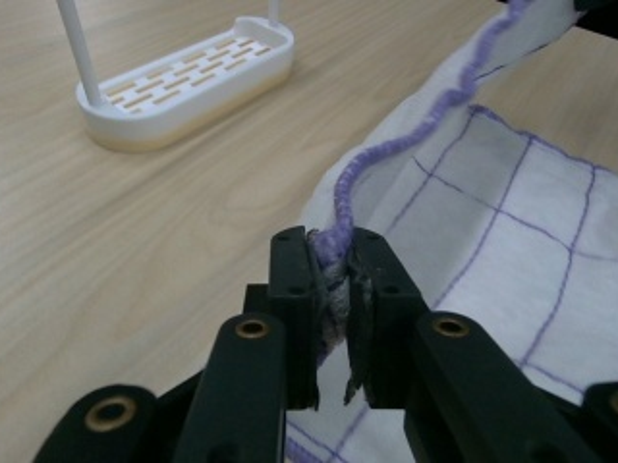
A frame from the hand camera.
[request] For the spot at (423, 97) and the spot at (396, 72), whose distance to the camera is larger?
1: the spot at (396, 72)
2: the spot at (423, 97)
[reply] 1
[request] Is the spot at (572, 201) nearer than 200 millimeters to the camera or not?
1: No
2: Yes
[reply] 1
[request] the depth at the spot at (207, 282)?
1: 95 millimeters
2: 196 millimeters
3: 826 millimeters
4: 402 millimeters
[reply] 2
[request] Depth reading at the spot at (192, 191)?
1: 131 millimeters
2: 233 millimeters
[reply] 2
